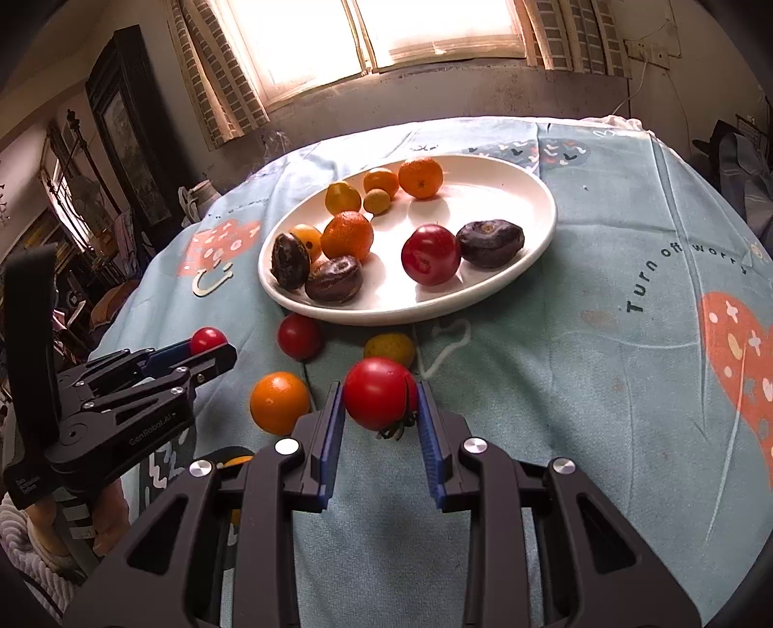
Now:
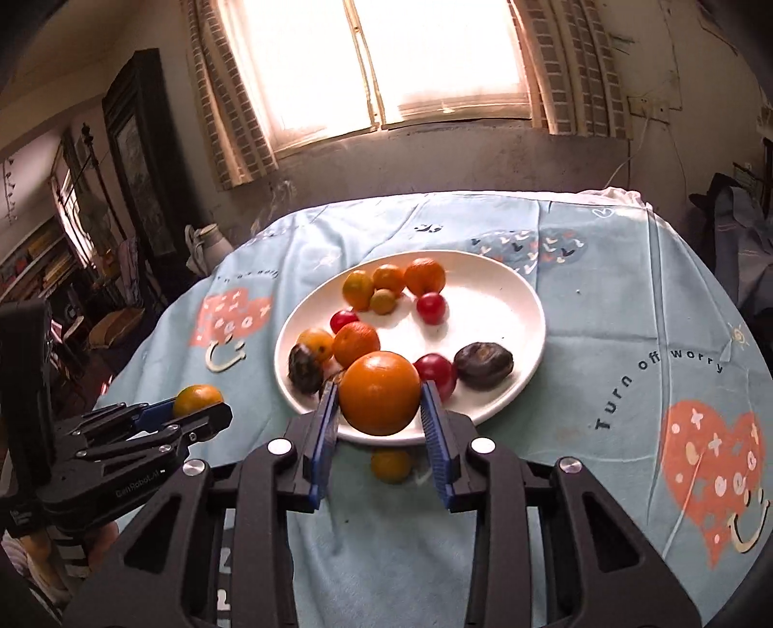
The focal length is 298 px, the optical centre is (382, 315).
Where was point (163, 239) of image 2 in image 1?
[158, 208]
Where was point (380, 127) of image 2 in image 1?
[371, 71]
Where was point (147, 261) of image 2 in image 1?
[143, 232]
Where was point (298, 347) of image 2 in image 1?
[282, 235]
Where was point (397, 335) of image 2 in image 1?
[393, 230]
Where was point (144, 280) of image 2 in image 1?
[141, 250]
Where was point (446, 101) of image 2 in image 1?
[438, 43]
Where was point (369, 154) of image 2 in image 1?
[362, 99]
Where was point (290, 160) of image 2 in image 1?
[281, 112]
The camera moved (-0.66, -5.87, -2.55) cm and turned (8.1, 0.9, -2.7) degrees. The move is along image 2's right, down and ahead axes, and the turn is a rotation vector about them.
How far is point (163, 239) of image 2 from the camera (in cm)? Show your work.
In image 1: (158, 208)
Lens distortion: too large to triangulate
Depth ≈ 133.5 cm
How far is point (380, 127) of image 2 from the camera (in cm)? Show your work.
In image 1: (371, 71)
Lens distortion: too large to triangulate
Depth ≈ 89.2 cm
